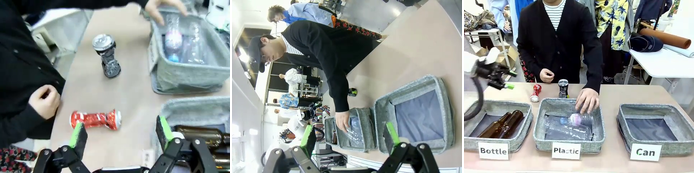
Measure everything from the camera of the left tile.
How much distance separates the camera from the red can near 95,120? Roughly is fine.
12 in
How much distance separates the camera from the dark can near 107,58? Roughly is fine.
14 in
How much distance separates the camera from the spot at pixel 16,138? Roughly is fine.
11 in
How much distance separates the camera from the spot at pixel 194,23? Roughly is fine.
15 in
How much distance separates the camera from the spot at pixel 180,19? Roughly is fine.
16 in
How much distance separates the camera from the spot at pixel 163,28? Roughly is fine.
17 in
